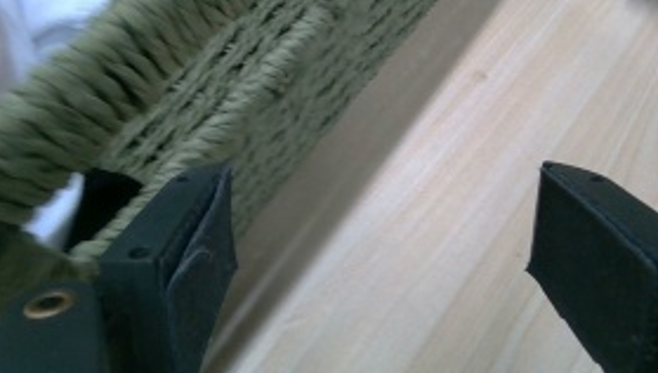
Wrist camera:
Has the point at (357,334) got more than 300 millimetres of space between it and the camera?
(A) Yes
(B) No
(B)
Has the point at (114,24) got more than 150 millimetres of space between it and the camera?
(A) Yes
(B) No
(B)
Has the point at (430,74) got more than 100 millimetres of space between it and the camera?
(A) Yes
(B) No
(A)
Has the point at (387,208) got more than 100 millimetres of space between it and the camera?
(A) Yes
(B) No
(A)
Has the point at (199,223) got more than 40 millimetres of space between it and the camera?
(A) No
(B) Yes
(B)
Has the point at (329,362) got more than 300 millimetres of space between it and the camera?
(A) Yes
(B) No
(B)
